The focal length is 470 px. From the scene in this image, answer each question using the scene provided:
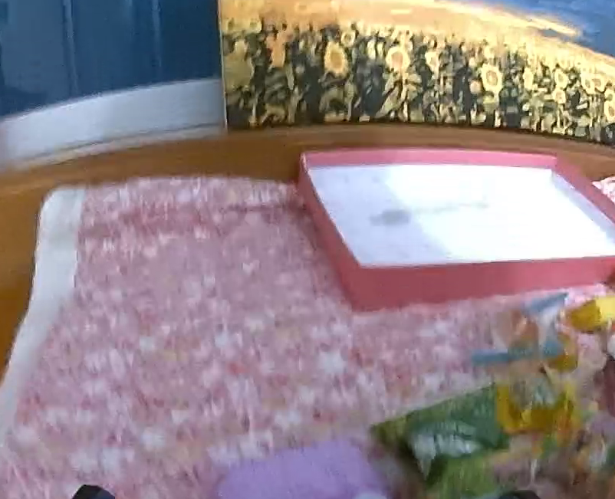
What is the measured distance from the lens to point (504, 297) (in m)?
0.29

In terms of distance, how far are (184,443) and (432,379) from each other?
12.0 cm

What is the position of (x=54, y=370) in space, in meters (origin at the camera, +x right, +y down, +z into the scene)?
(-0.132, 0.057, 0.212)

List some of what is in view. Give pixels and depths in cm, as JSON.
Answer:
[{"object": "green packet", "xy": [451, 455], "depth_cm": 14.6}]

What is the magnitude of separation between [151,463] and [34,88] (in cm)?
48.2

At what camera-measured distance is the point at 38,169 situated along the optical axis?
37.7 cm

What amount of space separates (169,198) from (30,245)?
0.463 feet

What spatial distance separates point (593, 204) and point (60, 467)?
0.47 metres

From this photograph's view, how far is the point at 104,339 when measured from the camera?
0.24 meters

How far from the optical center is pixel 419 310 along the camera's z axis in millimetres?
273

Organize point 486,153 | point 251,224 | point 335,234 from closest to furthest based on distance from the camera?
1. point 335,234
2. point 251,224
3. point 486,153

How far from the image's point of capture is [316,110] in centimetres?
43.4

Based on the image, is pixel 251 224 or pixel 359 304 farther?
pixel 251 224

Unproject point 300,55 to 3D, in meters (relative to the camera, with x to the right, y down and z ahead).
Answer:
(-0.006, -0.184, 0.417)

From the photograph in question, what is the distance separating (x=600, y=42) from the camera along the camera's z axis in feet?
1.57

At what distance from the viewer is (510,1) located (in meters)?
0.44

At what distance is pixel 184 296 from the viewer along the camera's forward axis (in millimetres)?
278

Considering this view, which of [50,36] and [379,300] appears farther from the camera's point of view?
[50,36]
